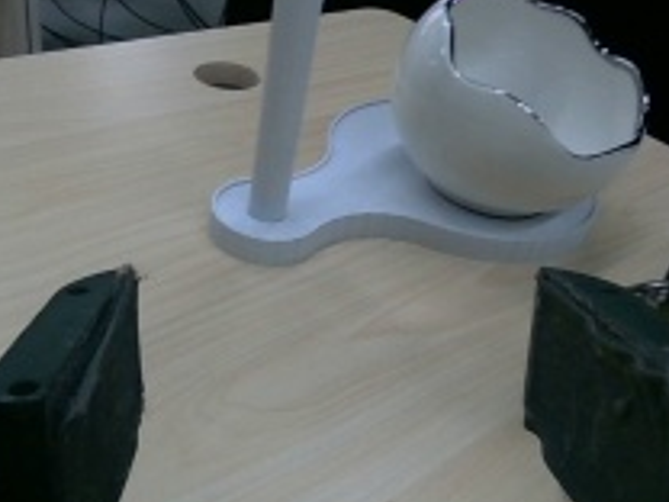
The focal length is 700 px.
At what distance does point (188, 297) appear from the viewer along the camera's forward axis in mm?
310

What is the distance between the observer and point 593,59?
40.9 cm

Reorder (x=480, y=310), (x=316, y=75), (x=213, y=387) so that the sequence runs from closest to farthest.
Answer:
(x=213, y=387)
(x=480, y=310)
(x=316, y=75)

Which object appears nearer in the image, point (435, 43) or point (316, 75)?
point (435, 43)

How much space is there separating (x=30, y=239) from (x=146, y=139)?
0.118m

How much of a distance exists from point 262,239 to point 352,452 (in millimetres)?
116

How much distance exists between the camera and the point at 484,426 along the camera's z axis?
0.936ft

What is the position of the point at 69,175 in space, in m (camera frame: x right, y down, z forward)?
(-0.144, -0.041, 0.370)

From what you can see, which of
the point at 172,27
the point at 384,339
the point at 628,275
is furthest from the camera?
the point at 172,27

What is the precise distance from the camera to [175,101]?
0.462 meters

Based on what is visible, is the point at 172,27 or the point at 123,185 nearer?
the point at 123,185

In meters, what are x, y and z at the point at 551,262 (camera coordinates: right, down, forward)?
(0.118, 0.006, 0.392)

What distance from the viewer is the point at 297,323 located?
312 millimetres

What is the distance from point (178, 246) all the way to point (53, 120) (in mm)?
145

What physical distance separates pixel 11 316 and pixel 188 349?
7.5cm

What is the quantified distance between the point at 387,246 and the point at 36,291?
0.176 metres

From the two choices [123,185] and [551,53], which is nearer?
[123,185]

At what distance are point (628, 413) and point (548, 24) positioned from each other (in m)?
0.372

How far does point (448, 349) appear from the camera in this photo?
0.317 metres

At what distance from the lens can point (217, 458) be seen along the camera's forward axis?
246 mm

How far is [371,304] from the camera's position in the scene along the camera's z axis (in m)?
0.333

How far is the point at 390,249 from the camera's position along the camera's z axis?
0.371 m

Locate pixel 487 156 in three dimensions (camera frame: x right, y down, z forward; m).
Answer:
(0.072, -0.045, 0.343)
